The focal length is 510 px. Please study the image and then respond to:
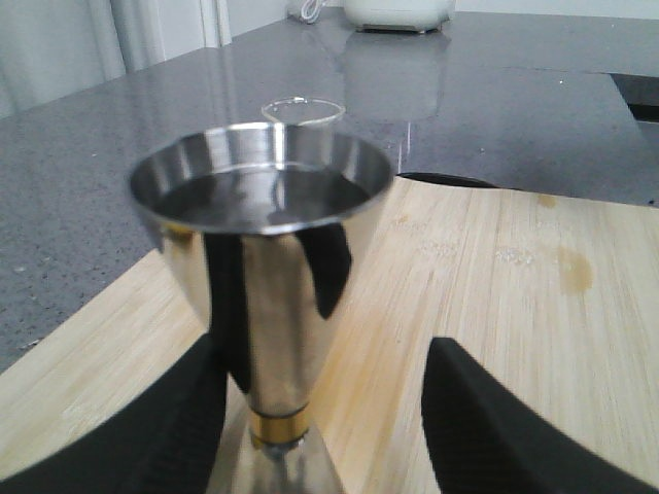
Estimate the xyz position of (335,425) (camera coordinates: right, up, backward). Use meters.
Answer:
(0.002, -0.069, -0.177)

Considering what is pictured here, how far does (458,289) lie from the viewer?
0.25 m

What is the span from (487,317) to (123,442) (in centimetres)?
18.7

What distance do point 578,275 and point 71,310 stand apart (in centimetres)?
25.9

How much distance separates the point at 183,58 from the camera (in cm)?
78.7

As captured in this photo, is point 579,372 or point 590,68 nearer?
point 579,372

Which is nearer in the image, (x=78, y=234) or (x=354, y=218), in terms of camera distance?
(x=354, y=218)

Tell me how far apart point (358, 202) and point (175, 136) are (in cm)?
42.5

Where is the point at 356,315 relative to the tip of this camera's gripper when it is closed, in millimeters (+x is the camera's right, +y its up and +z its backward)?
(13, -8, -115)

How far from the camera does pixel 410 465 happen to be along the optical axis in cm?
16.5

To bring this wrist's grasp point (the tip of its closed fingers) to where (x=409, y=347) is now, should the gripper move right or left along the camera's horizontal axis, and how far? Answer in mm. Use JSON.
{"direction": "right", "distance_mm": 34}

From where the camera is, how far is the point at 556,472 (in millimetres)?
68

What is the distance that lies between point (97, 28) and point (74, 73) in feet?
0.23

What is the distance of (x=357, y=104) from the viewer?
582 millimetres

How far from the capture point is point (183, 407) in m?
0.08

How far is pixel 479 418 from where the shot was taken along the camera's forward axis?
84 mm

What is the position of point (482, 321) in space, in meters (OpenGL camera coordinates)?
(0.068, -0.043, -0.227)

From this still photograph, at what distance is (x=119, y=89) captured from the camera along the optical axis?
0.63m

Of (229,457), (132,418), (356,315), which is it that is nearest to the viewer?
(132,418)

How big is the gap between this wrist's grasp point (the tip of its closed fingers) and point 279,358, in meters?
0.03

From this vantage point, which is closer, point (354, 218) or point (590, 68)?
point (354, 218)

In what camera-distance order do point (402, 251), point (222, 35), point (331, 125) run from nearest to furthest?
1. point (402, 251)
2. point (331, 125)
3. point (222, 35)

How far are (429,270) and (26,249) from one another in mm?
244

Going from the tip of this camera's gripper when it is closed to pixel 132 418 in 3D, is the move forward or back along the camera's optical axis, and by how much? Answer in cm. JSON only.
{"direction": "back", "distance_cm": 3.9}

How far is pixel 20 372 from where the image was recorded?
20.3 centimetres

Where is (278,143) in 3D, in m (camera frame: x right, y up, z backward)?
(-0.011, 0.018, -0.111)

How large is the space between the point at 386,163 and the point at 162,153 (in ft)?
0.14
